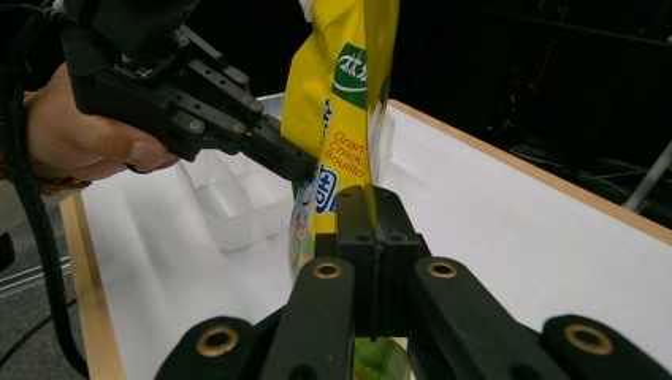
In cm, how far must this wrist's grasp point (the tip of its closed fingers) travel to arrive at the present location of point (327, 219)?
1.9

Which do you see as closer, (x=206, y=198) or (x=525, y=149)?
(x=206, y=198)

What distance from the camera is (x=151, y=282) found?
0.302 m

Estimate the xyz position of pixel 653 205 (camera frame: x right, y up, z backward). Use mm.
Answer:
(1379, -67, -1482)

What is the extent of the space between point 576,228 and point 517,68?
4.672 feet

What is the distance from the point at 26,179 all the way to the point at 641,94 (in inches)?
76.26

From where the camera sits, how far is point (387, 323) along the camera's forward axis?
0.079 metres

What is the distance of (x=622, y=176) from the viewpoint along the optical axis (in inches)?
63.80

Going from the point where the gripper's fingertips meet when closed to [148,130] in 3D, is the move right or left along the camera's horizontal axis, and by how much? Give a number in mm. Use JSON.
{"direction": "left", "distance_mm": 108}

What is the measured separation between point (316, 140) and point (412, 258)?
0.395 feet

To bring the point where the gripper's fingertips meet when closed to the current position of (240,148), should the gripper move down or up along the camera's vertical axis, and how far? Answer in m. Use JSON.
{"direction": "up", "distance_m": 0.030}

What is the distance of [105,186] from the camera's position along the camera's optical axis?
40.7cm

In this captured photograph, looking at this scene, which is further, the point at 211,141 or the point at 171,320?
the point at 171,320

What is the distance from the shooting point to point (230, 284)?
0.307 metres

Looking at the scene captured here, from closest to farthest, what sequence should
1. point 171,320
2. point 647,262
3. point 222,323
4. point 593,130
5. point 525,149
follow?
1. point 222,323
2. point 171,320
3. point 647,262
4. point 593,130
5. point 525,149

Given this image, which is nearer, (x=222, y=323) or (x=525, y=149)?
(x=222, y=323)

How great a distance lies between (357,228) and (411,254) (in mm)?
14

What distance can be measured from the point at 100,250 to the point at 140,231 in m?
0.037

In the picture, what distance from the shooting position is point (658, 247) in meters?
0.379

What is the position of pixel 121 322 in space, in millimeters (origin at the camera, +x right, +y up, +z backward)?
(-169, -105, -271)

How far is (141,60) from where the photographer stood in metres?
0.173

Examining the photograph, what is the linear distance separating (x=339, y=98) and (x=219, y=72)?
0.398 feet

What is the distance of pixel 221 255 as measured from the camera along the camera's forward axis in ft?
1.091

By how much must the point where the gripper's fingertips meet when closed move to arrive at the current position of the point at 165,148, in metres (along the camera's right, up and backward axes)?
(-0.102, 0.029, -0.076)

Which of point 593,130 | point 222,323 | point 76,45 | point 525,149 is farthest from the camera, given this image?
point 525,149

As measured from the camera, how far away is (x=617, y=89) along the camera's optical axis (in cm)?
139.1

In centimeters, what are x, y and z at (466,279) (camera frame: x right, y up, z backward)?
(2.5, -1.7, -6.6)
